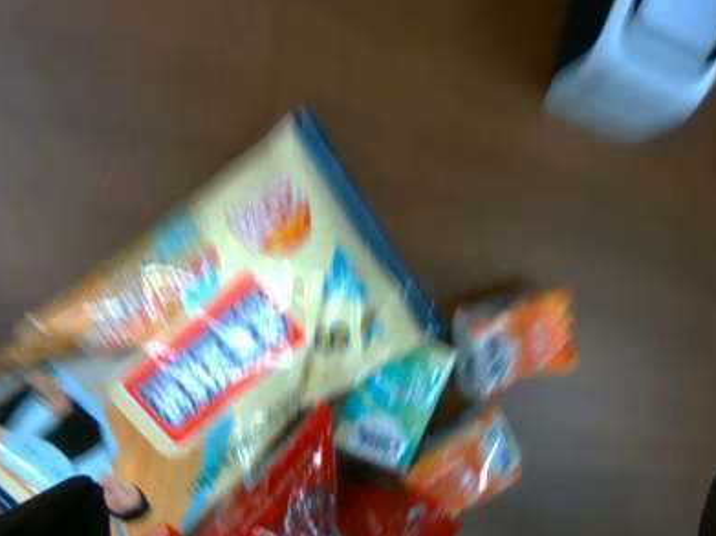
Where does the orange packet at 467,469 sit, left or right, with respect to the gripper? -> right
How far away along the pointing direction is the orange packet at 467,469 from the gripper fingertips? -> 0.207 m
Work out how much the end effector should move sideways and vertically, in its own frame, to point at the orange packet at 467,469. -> right by 0.038 m, down by 0.179 m
